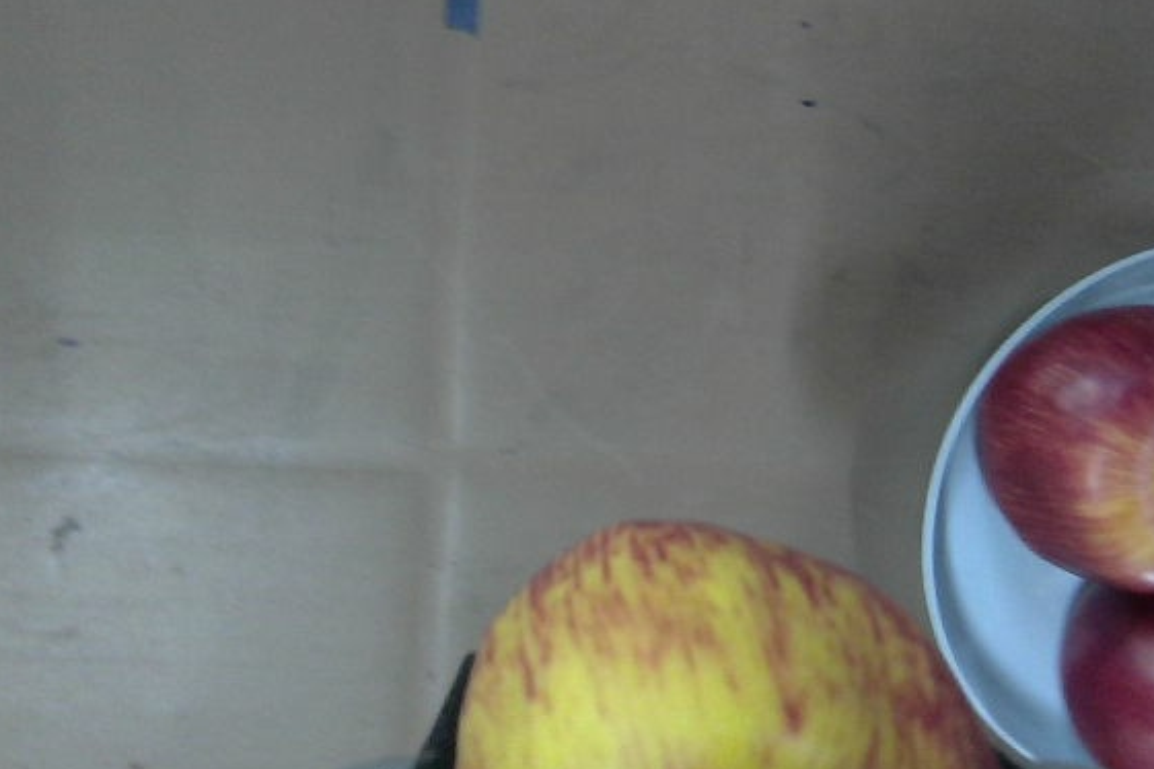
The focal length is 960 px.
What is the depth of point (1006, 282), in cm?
30.7
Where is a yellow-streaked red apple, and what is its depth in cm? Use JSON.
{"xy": [694, 683], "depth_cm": 10.2}
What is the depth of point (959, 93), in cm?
29.9
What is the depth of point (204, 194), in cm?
29.2
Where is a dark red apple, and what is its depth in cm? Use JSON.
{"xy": [1120, 434], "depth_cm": 24.2}
